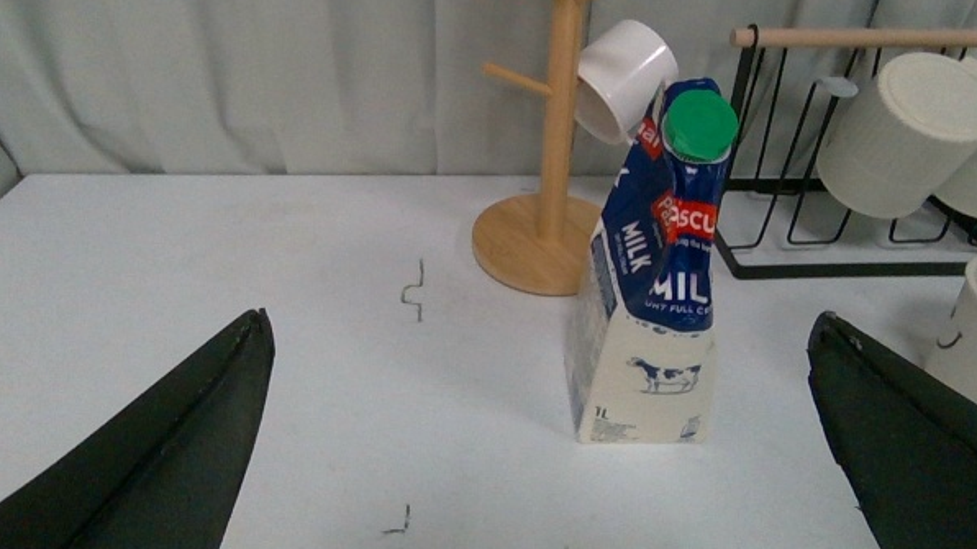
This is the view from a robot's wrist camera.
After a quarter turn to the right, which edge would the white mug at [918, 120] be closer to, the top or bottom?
Bottom.

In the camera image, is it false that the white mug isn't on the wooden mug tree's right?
Yes.

